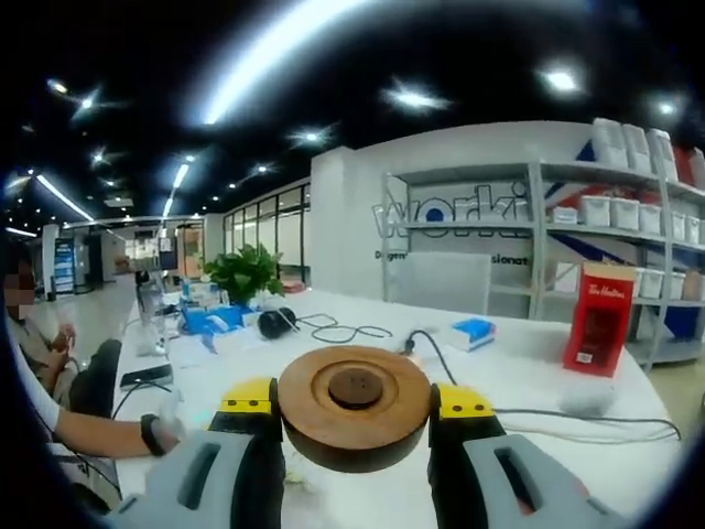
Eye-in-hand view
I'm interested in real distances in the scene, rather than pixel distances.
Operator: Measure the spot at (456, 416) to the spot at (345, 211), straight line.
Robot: 3.27 meters
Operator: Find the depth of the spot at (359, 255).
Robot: 3.30 meters
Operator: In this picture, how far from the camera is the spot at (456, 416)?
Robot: 0.07 meters
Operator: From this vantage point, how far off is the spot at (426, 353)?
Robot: 0.59 meters
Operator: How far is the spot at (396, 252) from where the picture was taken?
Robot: 2.88 meters
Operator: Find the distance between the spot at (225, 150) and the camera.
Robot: 2.85 meters
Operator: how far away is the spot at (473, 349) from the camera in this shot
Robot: 0.59 meters
